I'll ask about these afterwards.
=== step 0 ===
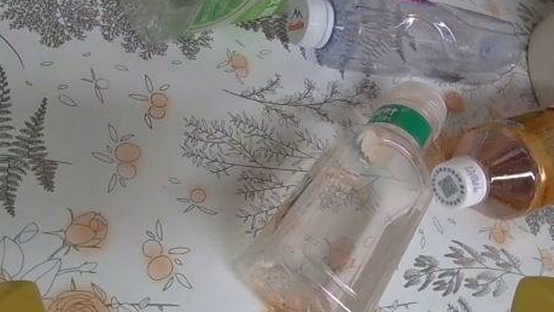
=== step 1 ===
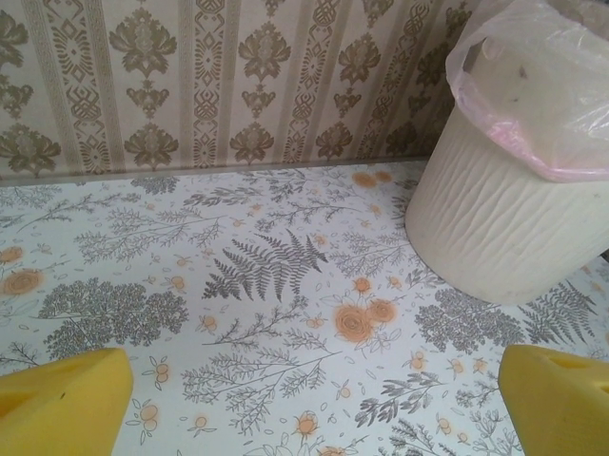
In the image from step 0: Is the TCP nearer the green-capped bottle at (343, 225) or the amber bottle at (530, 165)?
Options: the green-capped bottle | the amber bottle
the green-capped bottle
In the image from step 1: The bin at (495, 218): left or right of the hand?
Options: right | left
right
